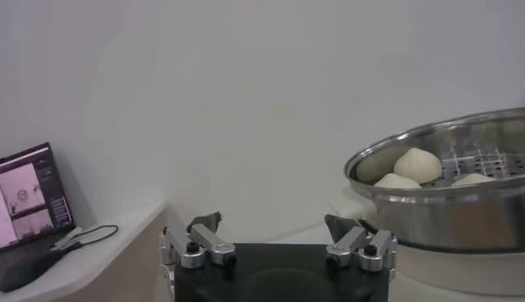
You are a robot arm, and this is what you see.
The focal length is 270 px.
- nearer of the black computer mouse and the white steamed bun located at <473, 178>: the white steamed bun
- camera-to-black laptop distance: 28.8 inches
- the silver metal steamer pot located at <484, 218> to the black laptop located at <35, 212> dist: 38.2 inches
